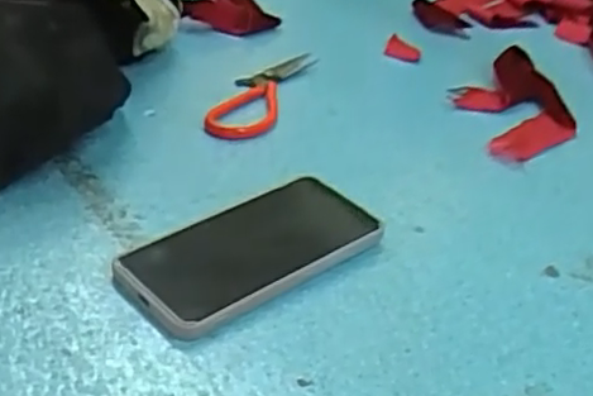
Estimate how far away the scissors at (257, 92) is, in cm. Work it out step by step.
Opposite edges: (303, 53), (222, 139)
True span across the line of sight ~ 9.8 cm
Span in pixels = sqrt((303 - 222)**2 + (139 - 53)**2) = 118 px
Focal length ~ 820 px
Distance = focal length * true span / span in pixels = 820 * 9.8 / 118 = 68.1 cm
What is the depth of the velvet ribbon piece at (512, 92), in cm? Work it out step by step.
Opposite edges: (501, 52), (567, 141)
True span across the line of sight ~ 9.5 cm
Span in pixels = sqrt((567 - 501)**2 + (141 - 52)**2) = 111 px
Distance = focal length * true span / span in pixels = 820 * 9.5 / 111 = 70.2 cm
